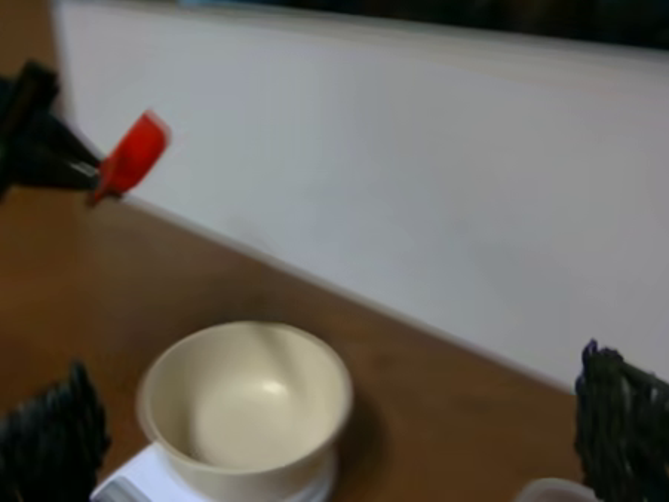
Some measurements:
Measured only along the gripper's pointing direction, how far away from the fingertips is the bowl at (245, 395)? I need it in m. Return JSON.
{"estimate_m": 0.282}
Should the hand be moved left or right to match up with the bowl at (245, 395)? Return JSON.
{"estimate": "left"}
